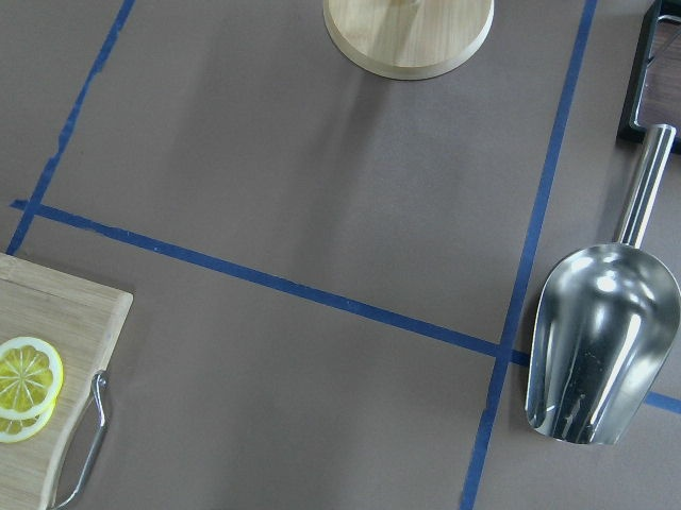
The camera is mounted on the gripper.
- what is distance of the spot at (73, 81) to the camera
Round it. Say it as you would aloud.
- Forty-three centimetres
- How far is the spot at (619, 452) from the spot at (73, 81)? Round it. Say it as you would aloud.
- Fifty-three centimetres
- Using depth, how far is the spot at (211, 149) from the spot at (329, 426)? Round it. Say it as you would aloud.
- Twenty-four centimetres
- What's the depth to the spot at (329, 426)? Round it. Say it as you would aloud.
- Thirty-seven centimetres
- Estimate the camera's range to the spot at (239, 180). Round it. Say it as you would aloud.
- Forty-one centimetres
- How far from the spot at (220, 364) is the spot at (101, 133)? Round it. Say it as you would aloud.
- Twenty-two centimetres
